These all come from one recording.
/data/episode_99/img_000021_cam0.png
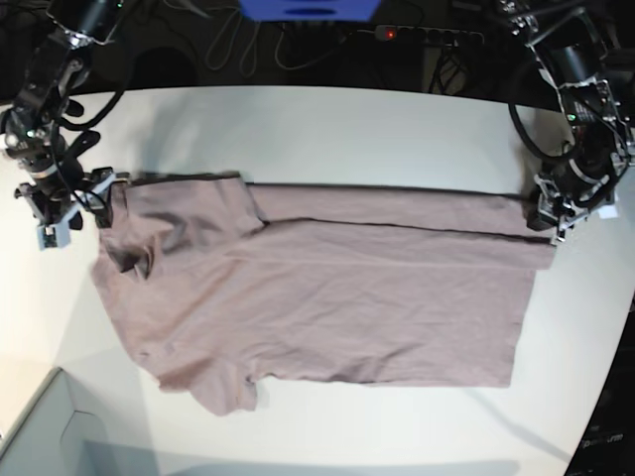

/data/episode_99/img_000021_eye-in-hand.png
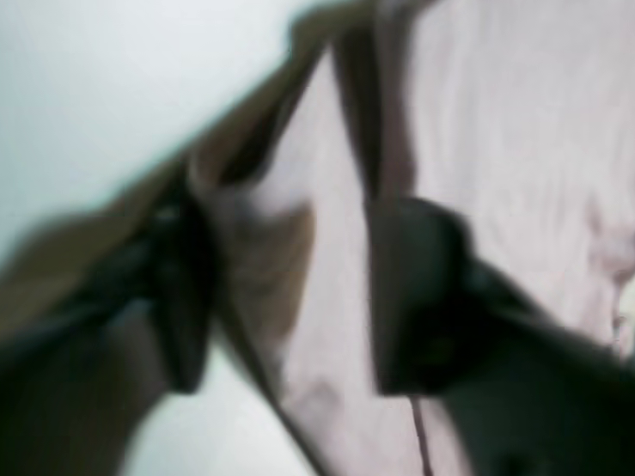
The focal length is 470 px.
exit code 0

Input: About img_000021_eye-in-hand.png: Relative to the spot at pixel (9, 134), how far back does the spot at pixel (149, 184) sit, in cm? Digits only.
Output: 2.1
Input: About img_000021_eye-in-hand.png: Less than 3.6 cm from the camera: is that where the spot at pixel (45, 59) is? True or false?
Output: false
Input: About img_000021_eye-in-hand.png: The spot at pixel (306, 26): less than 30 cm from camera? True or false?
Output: true
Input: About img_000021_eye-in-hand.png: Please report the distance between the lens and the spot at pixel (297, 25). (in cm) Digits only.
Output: 11.9
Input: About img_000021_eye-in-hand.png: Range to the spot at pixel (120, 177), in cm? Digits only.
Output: 9.9
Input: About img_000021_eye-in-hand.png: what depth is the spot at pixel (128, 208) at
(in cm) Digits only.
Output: 10.2
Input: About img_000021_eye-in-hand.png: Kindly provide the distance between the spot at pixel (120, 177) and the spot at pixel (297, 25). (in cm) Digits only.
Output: 5.8
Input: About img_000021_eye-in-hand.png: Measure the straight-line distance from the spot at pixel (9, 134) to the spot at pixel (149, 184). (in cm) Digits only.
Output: 2.9
